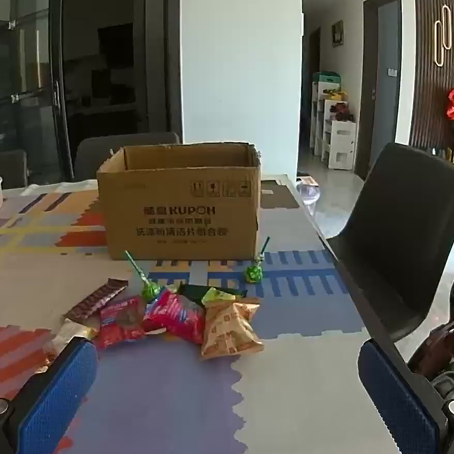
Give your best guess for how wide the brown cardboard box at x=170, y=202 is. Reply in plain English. The real width of the brown cardboard box at x=170, y=202 is roughly 23.1 cm.
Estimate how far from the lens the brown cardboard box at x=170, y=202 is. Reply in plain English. The estimated depth of the brown cardboard box at x=170, y=202 from the camera is 44.0 cm.
